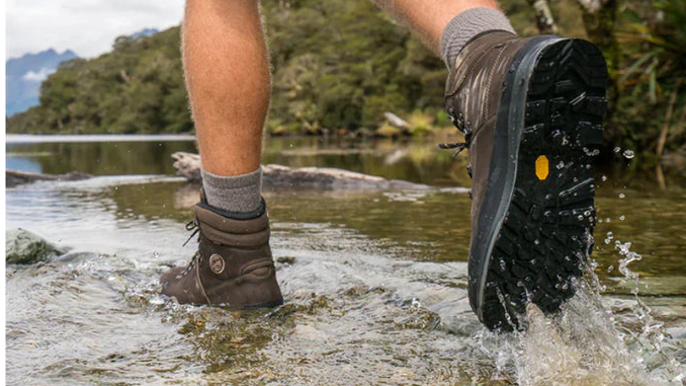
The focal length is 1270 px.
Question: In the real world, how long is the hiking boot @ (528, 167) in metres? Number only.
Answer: 0.31

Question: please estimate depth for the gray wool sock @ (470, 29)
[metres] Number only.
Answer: 1.44

